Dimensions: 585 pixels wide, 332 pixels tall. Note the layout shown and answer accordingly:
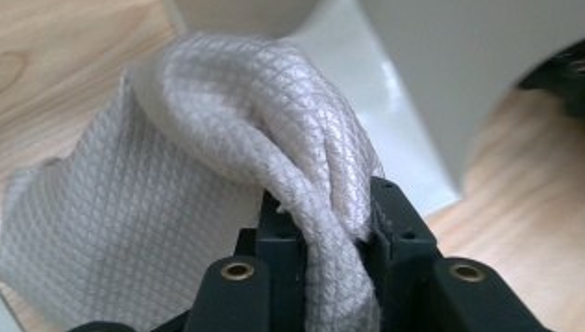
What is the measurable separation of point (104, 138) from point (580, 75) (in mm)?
153

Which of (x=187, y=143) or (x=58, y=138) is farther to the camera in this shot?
(x=58, y=138)

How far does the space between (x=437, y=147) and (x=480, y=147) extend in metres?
0.023

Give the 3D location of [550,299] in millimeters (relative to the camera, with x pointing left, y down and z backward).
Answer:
(-112, 58, -172)

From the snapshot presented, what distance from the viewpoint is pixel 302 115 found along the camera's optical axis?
8.8 cm

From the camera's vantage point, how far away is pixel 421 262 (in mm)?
77

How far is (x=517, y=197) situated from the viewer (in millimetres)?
186

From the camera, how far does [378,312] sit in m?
0.080

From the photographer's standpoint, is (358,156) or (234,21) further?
(234,21)

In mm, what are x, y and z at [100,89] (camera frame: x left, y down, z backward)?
(74, -29, -155)

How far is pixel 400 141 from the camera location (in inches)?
7.13

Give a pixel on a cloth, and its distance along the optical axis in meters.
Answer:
(176,206), 0.115 meters

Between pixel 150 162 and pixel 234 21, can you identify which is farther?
pixel 234 21

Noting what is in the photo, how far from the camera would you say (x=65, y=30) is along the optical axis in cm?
15.9

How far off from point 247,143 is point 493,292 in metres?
0.057

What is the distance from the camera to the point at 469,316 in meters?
0.060

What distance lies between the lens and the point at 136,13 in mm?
170

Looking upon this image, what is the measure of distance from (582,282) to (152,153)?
0.191 metres
